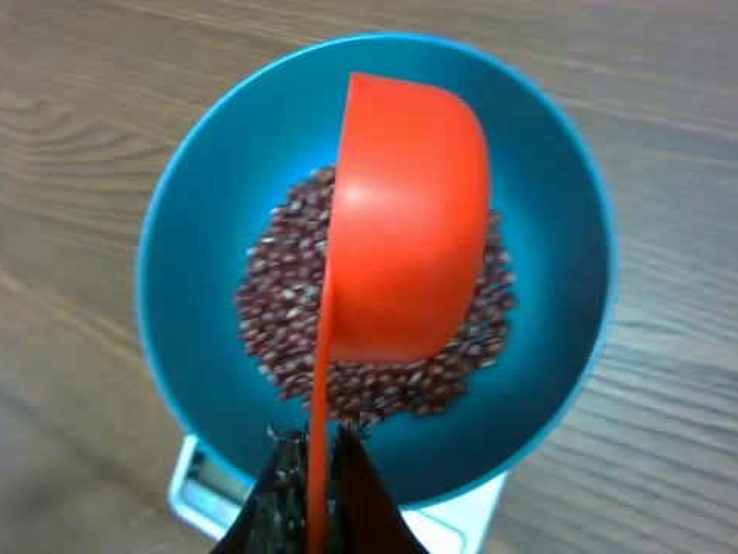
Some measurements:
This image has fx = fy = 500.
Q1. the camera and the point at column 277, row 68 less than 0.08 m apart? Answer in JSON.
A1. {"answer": false}

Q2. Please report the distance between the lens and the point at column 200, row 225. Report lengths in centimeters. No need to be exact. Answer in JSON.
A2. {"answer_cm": 21}

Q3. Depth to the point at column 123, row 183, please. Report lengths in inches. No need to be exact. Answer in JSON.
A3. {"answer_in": 13}

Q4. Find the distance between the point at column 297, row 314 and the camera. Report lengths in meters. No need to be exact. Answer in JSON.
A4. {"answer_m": 0.22}

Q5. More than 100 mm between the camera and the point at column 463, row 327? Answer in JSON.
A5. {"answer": true}

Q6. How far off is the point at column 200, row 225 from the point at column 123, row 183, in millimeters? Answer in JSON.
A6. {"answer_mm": 152}

